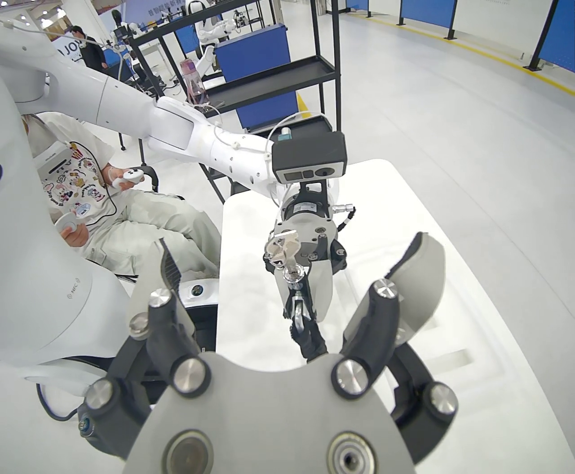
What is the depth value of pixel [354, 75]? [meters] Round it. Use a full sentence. The photo places pixel [354, 75] at a depth of 2.1 m.
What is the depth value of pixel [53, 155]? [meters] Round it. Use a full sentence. The photo places pixel [53, 155] at a depth of 0.6 m.
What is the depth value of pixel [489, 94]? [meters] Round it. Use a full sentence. The photo places pixel [489, 94] at a depth of 1.5 m.
